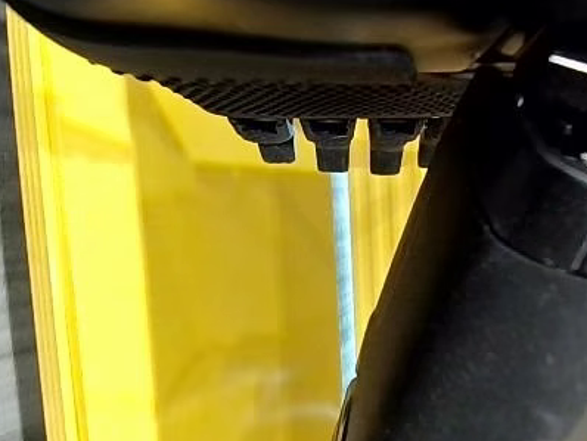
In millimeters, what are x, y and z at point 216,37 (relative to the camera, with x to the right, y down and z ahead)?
(-10, -25, 63)

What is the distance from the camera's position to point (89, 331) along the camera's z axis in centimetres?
45.9

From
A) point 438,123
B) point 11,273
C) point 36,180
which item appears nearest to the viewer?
point 438,123

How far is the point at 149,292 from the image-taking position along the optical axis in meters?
0.496

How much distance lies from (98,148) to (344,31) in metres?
0.446

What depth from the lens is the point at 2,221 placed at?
582 mm

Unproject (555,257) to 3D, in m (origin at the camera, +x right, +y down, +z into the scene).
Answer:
(0.034, 0.005, 0.054)

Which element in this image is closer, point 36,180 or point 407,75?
point 407,75

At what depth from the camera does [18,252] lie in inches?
23.30

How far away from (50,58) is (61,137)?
7.1 cm

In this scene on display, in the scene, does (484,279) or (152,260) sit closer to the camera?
(484,279)

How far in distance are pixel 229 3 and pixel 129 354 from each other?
48.0cm

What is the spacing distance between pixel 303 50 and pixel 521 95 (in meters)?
0.031

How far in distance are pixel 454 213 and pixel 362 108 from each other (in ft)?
0.105

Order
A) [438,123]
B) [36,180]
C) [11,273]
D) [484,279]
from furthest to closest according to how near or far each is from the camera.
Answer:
1. [11,273]
2. [36,180]
3. [438,123]
4. [484,279]

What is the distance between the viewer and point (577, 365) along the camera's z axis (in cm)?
6.0

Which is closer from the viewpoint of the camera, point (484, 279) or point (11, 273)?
point (484, 279)

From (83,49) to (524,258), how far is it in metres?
0.068

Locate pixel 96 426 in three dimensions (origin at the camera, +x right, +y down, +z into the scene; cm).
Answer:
(-18.0, 19.3, 46.4)

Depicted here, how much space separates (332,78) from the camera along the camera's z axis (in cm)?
7.1

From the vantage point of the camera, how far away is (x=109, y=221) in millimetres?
471

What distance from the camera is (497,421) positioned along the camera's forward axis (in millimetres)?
68

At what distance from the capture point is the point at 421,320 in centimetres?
6.7
